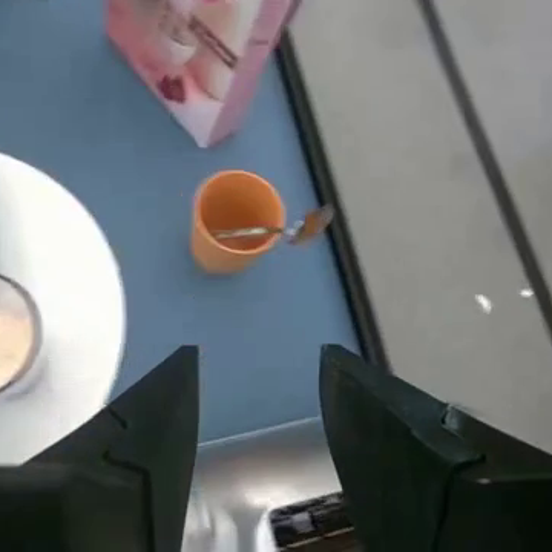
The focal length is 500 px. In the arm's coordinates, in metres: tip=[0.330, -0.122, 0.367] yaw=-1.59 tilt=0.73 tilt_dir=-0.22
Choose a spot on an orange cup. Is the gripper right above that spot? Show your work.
Orange cup: at (235, 201)
Spot straight below the gripper: (149, 434)
Offset right in the picture ≈ 0.063 m
Offset up in the picture ≈ 0.202 m
Picture right, in the arm's axes = (cos(yaw), sin(yaw)) = (cos(-1.59), sin(-1.59)) = (-0.019, -1.000)
Picture up, in the arm's axes = (-sin(yaw), cos(yaw)) = (1.000, -0.019)
Move = offset right × picture right + offset up × picture up = 0.063 × (-0.019, -1.000) + 0.202 × (1.000, -0.019) = (0.201, -0.067) m
Target = tip + move = (0.330, -0.122) + (0.201, -0.067) = (0.531, -0.189) m
Distance to move = √(0.201² + (-0.067)²) = 0.212 m
Lined up (within 0.02 m)? 0.212 ≥ 0.02, so no
